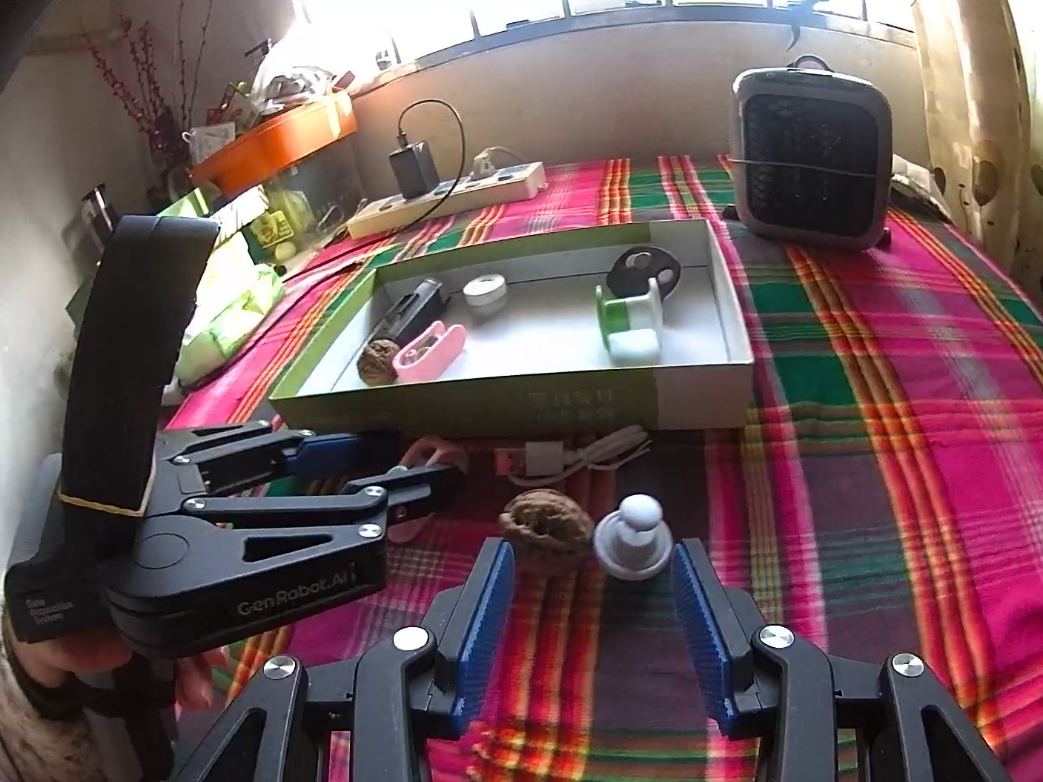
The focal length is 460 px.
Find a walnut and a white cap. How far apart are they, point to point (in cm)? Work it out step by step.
Walnut: at (548, 528), depth ≈ 14.3 cm
White cap: at (634, 545), depth ≈ 13.9 cm
Offset in the image plane ≈ 2.8 cm
Depth offset = 14.3 - 13.9 = 0.4 cm
Total distance = √(offset in the image plane² + depth offset²) = √(2.8² + 0.4²) = 2.8 cm
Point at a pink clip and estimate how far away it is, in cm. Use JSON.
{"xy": [433, 351], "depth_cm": 23.3}
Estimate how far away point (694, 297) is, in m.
0.253
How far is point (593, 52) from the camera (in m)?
0.454
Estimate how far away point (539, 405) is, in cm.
18.5
